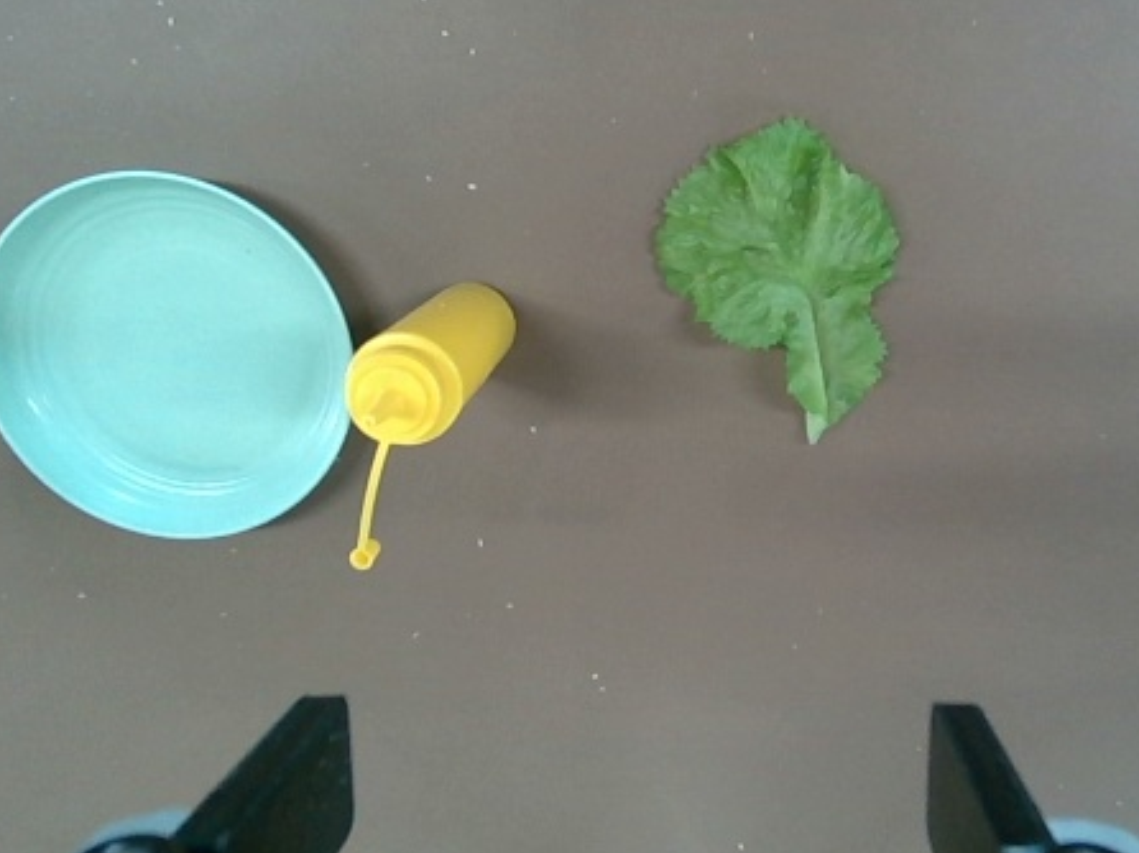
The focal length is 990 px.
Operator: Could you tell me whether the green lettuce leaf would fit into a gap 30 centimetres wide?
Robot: Yes.
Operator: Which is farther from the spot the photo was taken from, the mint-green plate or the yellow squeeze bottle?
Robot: mint-green plate
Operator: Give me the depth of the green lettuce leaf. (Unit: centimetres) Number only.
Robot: 51.8
